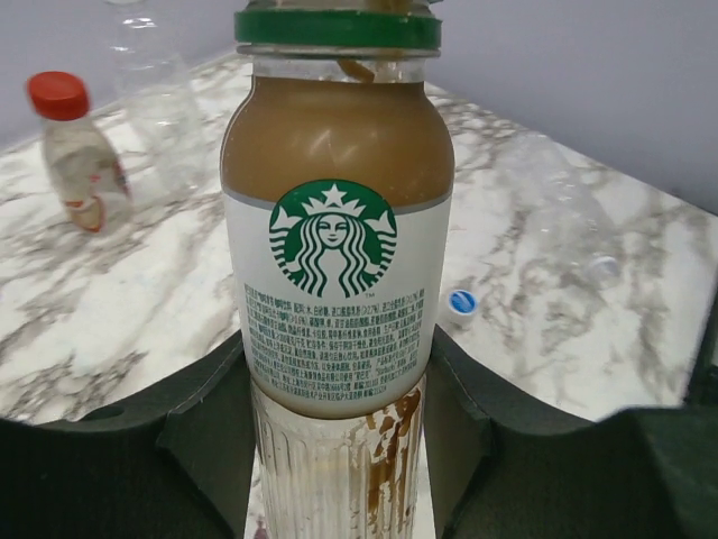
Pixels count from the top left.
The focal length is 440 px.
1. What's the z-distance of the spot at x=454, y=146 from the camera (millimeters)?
585
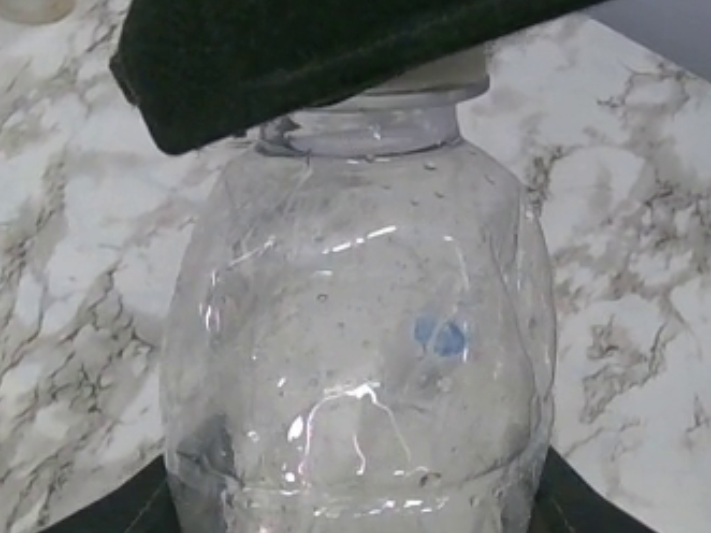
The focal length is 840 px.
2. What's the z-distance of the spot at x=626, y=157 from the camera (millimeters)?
558
